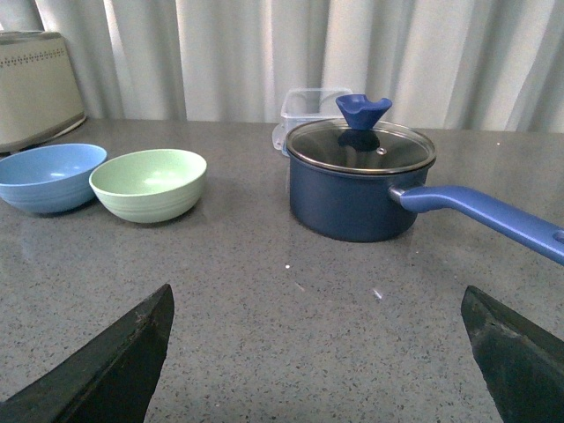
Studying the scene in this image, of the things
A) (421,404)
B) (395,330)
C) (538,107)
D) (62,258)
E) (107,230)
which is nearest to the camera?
(421,404)

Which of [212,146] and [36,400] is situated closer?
[36,400]

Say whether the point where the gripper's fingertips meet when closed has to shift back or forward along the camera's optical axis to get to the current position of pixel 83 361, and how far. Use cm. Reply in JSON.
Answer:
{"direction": "back", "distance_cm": 3.2}

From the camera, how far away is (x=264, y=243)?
387 mm

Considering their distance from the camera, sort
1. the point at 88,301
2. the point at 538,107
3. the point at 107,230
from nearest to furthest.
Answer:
the point at 88,301, the point at 107,230, the point at 538,107

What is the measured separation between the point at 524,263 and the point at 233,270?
0.982 feet

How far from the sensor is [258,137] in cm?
70.0

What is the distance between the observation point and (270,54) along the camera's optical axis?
713mm

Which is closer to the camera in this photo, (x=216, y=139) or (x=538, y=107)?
(x=216, y=139)

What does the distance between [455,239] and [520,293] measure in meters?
0.089

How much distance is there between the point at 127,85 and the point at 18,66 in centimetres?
21.1

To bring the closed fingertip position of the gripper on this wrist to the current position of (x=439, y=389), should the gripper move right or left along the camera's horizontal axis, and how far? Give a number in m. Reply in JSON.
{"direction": "right", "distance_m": 0.100}

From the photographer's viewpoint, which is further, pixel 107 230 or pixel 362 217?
pixel 107 230

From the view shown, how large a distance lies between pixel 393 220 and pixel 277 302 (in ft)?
0.511

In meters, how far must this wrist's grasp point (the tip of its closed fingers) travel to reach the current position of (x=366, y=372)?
0.184

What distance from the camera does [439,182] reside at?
526 mm

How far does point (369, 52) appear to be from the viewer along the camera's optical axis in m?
0.696

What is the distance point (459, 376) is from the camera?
24.8cm

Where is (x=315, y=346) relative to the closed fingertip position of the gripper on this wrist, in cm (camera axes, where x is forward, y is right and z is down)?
(16.9, 1.7, 7.8)

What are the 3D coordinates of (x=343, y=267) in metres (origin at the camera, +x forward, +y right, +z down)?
(0.352, 0.061, 0.052)

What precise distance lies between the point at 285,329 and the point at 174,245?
0.167m

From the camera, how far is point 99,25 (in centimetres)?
72.8

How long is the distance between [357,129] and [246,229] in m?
0.172

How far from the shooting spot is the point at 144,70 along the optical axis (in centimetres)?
75.4

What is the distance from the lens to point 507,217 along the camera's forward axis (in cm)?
25.3

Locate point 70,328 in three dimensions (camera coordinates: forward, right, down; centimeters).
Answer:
(28.6, -17.4, 9.2)

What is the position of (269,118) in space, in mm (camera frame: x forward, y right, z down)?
(795, -30, -221)
